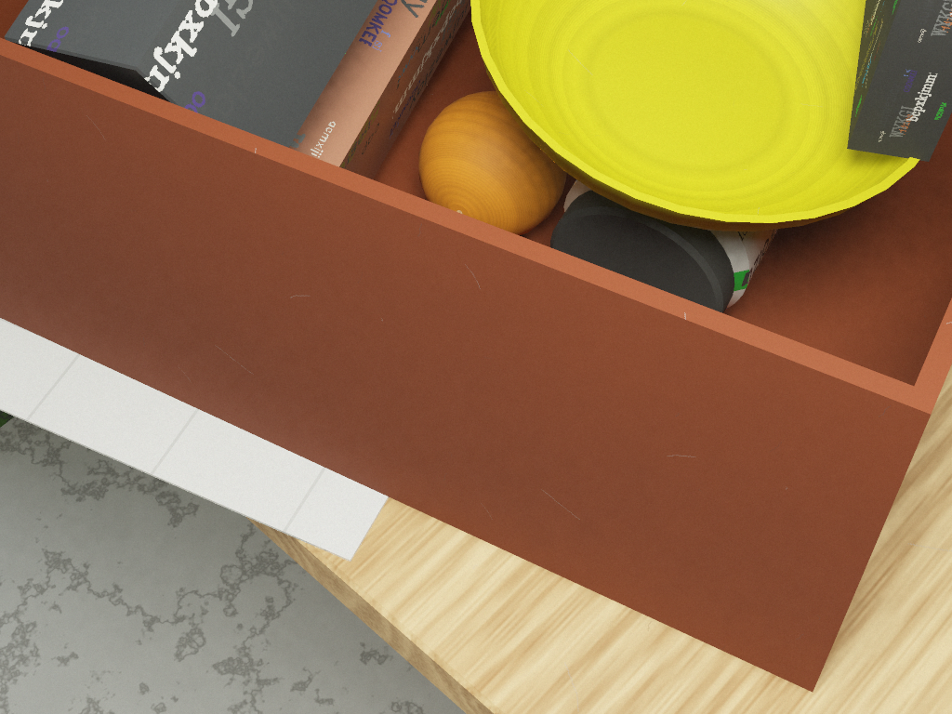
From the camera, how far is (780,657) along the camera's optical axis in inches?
17.90

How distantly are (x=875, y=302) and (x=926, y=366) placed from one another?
22.9 centimetres

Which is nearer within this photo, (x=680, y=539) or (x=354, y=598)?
(x=680, y=539)

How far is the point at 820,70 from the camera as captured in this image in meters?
0.518

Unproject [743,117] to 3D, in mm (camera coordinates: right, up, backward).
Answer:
(99, 89, -506)

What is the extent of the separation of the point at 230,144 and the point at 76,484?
3.168 ft

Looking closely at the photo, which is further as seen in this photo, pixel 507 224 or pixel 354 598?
pixel 507 224

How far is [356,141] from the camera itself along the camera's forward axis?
50.8 centimetres

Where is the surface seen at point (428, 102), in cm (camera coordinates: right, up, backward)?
(-2.2, 11.7, -63.1)

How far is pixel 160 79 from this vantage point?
40.5cm

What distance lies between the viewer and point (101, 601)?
1212 millimetres

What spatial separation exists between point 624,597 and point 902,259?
0.647ft

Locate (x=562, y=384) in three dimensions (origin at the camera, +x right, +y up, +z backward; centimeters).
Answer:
(2.5, -0.8, -39.4)

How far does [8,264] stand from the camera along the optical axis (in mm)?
524

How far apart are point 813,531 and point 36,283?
0.307 metres

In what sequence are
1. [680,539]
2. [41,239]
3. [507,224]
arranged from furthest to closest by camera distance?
[507,224]
[41,239]
[680,539]

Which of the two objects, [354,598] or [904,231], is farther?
[904,231]

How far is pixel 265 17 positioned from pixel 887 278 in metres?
0.280

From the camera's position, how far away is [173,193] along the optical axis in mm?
422

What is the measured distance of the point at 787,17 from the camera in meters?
0.528

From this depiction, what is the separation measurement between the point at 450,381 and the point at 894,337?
212 millimetres

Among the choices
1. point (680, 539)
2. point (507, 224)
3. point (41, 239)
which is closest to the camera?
point (680, 539)

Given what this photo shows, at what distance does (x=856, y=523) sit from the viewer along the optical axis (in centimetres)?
37.4
